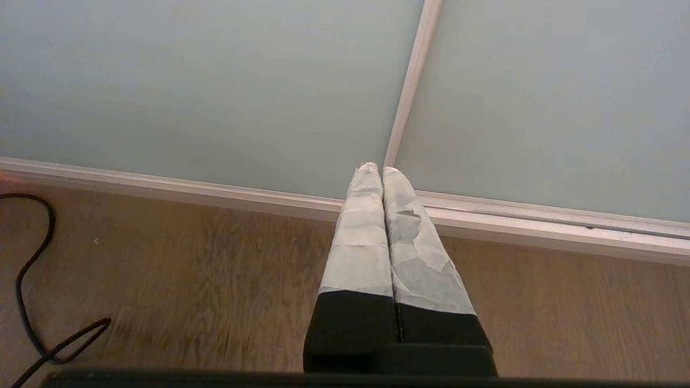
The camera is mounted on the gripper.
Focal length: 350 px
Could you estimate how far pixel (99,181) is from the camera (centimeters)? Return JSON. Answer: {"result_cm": 71.6}
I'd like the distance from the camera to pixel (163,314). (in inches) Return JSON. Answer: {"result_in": 25.7}
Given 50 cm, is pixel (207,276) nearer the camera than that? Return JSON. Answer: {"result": false}
